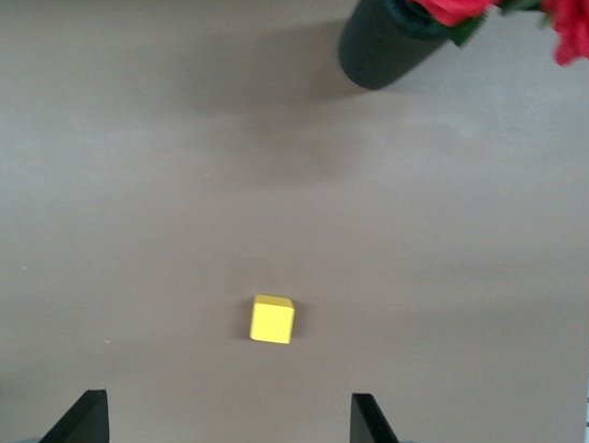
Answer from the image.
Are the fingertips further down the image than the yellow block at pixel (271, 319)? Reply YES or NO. YES.
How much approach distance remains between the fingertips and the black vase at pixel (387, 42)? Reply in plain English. In the gripper's forward direction, the gap from the tips to the black vase at pixel (387, 42) measures 25.3 centimeters.
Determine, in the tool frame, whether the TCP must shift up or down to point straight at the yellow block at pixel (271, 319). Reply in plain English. For pointing at the yellow block at pixel (271, 319), the required vertical shift in the gripper frame is down.
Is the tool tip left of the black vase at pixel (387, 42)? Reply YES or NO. YES
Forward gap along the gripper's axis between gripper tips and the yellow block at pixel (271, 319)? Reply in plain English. Along where the gripper points, the separation between its tips and the yellow block at pixel (271, 319) is 36.6 centimeters.
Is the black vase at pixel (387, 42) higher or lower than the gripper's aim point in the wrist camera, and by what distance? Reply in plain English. In the gripper frame, the vertical correction needed to align with the black vase at pixel (387, 42) is 23.1 centimeters up.
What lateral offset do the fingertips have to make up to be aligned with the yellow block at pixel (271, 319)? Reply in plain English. Compared with the fingertips, the yellow block at pixel (271, 319) sits off to the side by 2.8 centimeters right.
